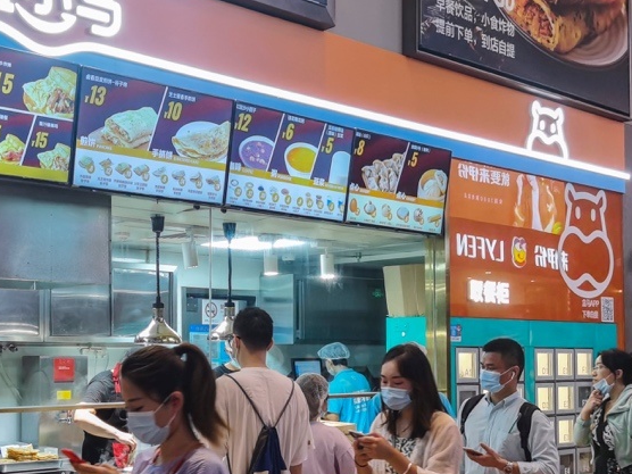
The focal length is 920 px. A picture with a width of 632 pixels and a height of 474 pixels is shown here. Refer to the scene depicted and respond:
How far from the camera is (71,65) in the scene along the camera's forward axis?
4.53m

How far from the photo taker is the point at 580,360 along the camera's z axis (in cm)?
760

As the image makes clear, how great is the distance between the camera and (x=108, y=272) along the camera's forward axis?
5.06 m

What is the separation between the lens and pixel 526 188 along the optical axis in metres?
7.32

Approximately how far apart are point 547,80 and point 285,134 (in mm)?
2933

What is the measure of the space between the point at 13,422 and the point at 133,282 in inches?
55.1

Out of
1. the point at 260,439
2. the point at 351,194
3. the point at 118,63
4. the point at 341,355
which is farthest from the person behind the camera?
the point at 341,355

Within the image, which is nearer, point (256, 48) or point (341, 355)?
point (256, 48)

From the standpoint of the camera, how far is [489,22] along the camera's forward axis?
7.02 meters

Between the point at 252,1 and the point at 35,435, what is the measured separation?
3631 mm

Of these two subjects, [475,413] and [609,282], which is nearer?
[475,413]

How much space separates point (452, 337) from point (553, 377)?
122 centimetres

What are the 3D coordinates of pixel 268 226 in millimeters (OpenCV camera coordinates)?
(-333, -71, 6478)

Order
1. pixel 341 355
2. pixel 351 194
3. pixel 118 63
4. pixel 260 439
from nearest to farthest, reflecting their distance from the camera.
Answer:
pixel 260 439, pixel 118 63, pixel 351 194, pixel 341 355

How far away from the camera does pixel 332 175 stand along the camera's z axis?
19.2 ft

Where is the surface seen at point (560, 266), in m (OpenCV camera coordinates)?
(2.01, 0.25, 7.60)

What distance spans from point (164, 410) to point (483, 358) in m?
2.38

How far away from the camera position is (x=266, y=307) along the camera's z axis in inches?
287

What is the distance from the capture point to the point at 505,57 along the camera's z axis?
715 cm

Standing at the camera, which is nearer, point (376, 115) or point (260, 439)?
point (260, 439)

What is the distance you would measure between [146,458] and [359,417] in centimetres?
408

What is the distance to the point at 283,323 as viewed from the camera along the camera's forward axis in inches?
293

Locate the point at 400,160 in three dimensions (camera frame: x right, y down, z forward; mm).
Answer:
(566, -508, 6201)
